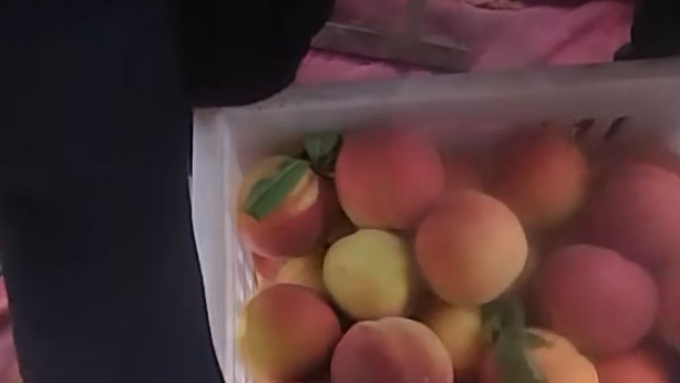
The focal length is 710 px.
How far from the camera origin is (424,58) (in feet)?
2.567

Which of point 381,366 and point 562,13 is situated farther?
point 562,13

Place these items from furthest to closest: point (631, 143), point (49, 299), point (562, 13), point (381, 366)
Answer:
1. point (562, 13)
2. point (631, 143)
3. point (381, 366)
4. point (49, 299)

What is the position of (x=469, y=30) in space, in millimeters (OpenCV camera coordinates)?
(143, -179, 791)

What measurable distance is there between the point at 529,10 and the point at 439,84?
423 millimetres

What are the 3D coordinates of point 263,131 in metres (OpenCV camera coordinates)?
(-0.048, -0.037, 0.442)

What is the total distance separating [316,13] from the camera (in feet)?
1.211

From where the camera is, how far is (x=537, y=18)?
80.4 cm

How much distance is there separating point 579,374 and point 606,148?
179 millimetres

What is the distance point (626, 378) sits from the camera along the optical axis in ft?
1.382

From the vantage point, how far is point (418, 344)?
1.289 ft

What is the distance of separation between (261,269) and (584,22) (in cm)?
49.5

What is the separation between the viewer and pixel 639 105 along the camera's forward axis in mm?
460

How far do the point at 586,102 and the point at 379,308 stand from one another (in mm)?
188

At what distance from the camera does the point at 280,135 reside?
44.8 centimetres

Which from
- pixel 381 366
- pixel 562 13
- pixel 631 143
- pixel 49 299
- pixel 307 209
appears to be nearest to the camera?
pixel 49 299

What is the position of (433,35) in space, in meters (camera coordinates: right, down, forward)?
(0.103, -0.171, 0.783)

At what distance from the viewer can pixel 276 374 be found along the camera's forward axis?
40.6 cm

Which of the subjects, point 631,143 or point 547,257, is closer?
point 547,257

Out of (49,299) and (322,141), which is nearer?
(49,299)

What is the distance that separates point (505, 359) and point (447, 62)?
1.454ft

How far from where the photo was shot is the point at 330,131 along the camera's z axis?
18.02 inches

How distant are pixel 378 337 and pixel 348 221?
0.090 meters
